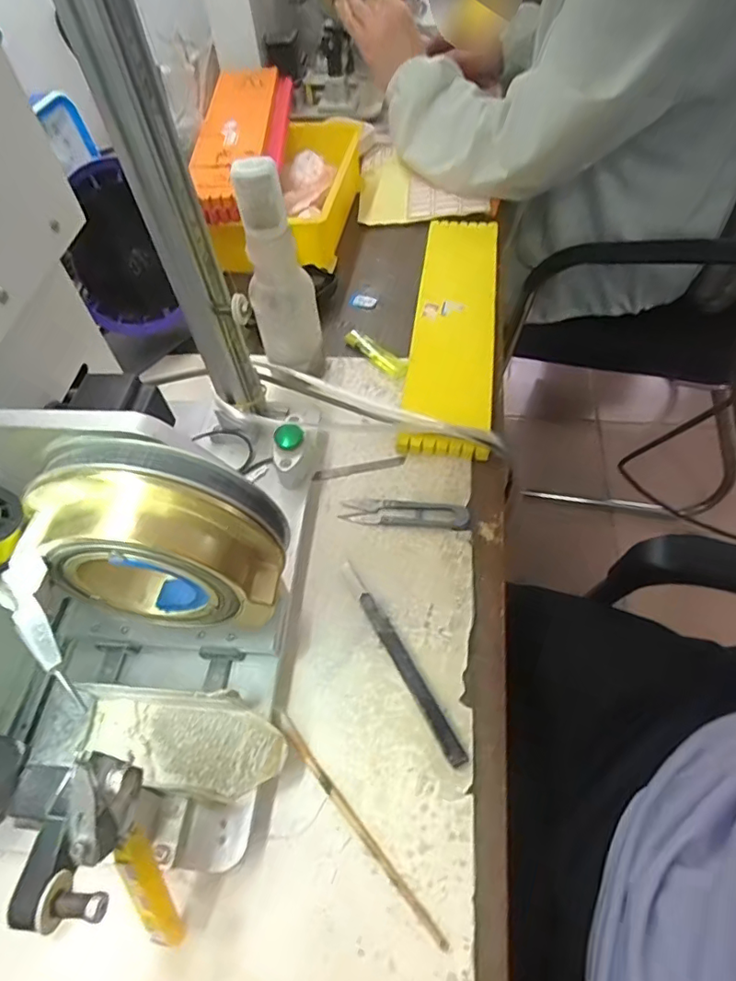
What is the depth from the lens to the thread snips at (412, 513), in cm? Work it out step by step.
Opposite edges: (342, 510), (470, 518)
Actual size across the view ≈ 10.3 cm
Apparent size = √((470 - 342)² + (518 - 510)²) = 128 px
Focal length ≈ 540 px
Depth = focal length · actual size / apparent size = 540 · 10.3 / 128 = 43.5 cm
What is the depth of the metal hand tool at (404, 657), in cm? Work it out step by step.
Opposite edges: (347, 564), (463, 767)
Actual size across the view ≈ 16.0 cm
Apparent size = √((463 - 347)² + (767 - 564)²) = 234 px
Depth = focal length · actual size / apparent size = 540 · 16.0 / 234 = 36.9 cm
